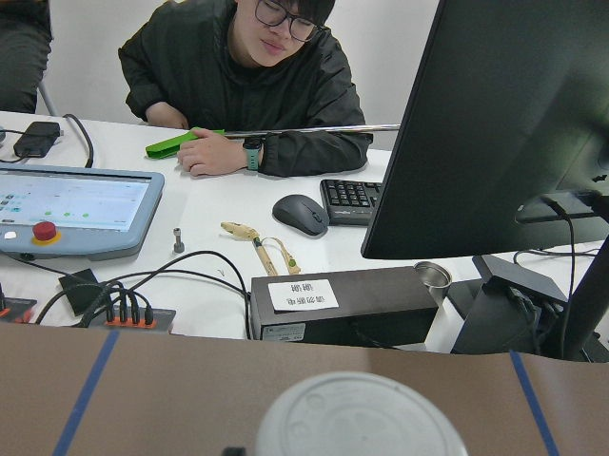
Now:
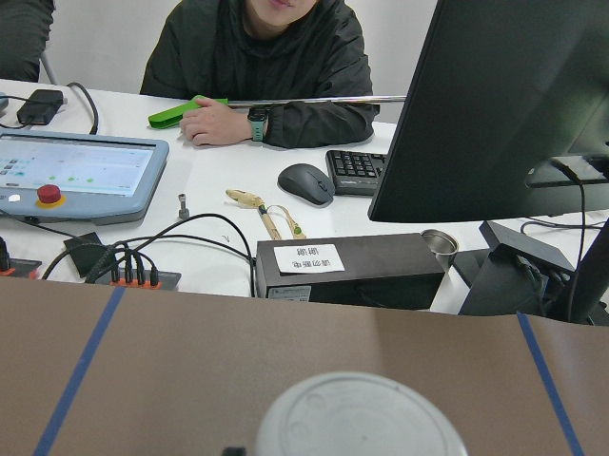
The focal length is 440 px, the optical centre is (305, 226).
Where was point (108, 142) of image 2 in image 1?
[103, 175]
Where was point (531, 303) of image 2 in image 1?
[524, 336]
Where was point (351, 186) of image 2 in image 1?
[345, 216]
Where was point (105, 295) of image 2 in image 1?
[99, 339]
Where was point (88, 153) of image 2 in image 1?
[84, 187]
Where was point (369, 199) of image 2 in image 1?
[363, 232]
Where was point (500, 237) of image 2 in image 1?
[492, 268]
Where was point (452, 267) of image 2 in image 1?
[446, 298]
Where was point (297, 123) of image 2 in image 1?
[291, 151]
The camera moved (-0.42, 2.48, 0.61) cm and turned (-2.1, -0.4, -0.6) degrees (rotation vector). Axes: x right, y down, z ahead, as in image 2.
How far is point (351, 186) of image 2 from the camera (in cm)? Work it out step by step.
Match in image 1: (345, 216)
Lens distortion: small
With the camera's turn undone = (345, 216) rotated by (2.1, 0.4, 0.6) degrees = (348, 200)
Parallax in y = 200 - 186 = 14 px
Pixels from centre = 200 - 226 = -26 px
Depth = (focal length * move down - pixels from centre * move ahead) / parallax = (440 * 2.48 - (-26) * 0.61) / 14 = (1091.2 - (-15.86)) / 14 = 1107.06 / 14 = 79.1 cm
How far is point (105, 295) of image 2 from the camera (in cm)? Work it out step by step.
Match in image 1: (99, 339)
Lens distortion: small
With the camera's turn undone = (99, 339) rotated by (2.1, 0.4, 0.6) degrees = (103, 320)
Parallax in y = 320 - 295 = 25 px
Pixels from centre = 320 - 226 = 94 px
Depth = (focal length * move down - pixels from centre * move ahead) / parallax = (440 * 2.48 - 94 * 0.61) / 25 = (1091.2 - 57.34) / 25 = 1033.86 / 25 = 41.4 cm
